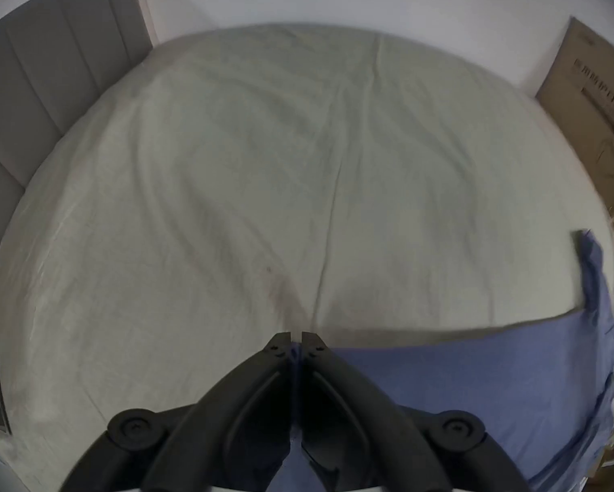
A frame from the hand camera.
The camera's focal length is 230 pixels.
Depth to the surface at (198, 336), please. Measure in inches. 5.4
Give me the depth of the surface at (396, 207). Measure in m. 0.188
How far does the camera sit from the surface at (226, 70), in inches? 11.8
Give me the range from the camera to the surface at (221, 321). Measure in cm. 14.3
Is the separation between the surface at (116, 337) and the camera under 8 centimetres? no
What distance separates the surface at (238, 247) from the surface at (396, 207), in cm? 13.5
